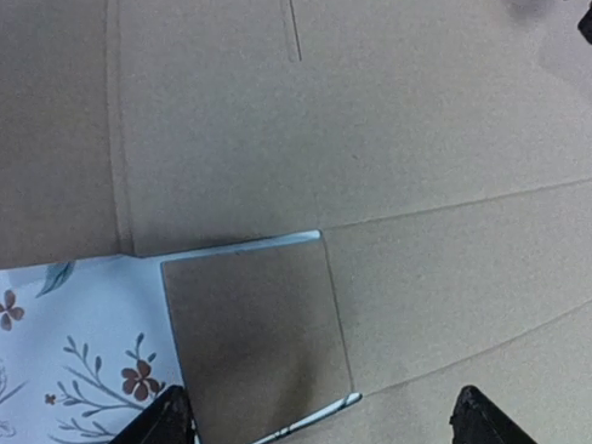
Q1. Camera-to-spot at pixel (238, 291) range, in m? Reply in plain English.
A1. The camera is 0.127 m from the spot at pixel (238, 291).

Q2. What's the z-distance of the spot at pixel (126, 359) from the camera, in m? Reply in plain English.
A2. The depth is 0.119 m.

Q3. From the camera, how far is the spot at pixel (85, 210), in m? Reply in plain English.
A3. 0.121 m.

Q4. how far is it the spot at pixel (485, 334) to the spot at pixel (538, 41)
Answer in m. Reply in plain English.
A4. roughly 0.155 m

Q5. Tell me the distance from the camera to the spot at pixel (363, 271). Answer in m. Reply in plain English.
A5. Around 0.140 m.

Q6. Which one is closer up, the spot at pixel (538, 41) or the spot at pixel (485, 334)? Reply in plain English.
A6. It looks like the spot at pixel (485, 334) is nearer.

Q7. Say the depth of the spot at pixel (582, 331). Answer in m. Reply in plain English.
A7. I'd estimate 0.166 m.

